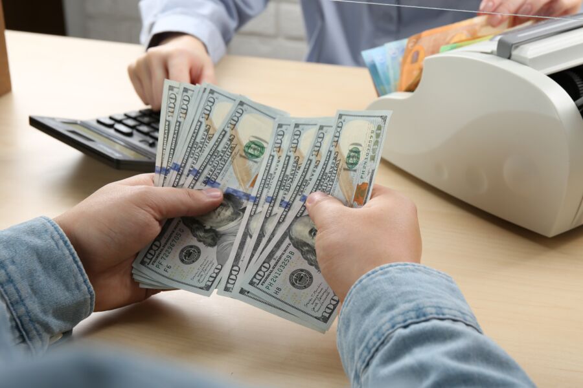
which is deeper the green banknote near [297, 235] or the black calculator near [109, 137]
the black calculator
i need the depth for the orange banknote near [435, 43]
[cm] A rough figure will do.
91 centimeters
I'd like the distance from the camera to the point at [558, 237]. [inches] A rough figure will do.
32 inches
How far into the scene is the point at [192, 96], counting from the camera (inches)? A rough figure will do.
30 inches
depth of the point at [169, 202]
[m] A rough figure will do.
0.70 meters
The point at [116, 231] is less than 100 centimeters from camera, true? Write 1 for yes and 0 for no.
1
